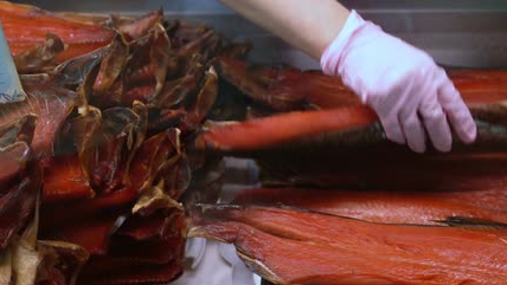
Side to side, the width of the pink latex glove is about 3 in.
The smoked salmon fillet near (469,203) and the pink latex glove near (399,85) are 6 in apart.
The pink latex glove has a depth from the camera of 29 in.
